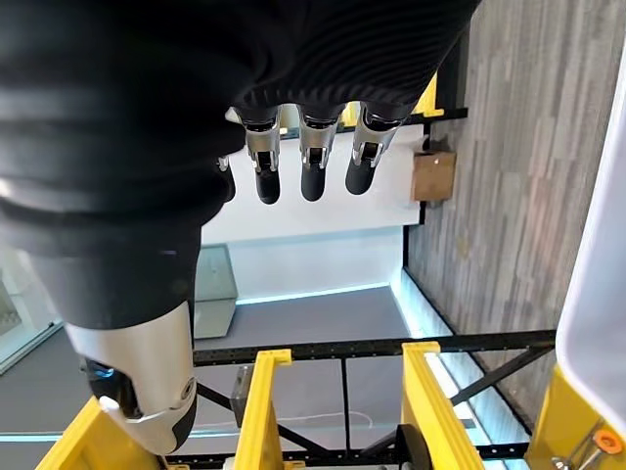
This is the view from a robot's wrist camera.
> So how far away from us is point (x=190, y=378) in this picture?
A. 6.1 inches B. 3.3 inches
B
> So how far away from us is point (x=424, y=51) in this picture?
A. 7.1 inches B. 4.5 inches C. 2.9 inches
C
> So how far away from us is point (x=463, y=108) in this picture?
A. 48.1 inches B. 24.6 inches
A
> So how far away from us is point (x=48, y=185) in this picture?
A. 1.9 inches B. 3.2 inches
A
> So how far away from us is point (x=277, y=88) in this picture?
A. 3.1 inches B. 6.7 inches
A
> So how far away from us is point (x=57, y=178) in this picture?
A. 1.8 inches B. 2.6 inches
A
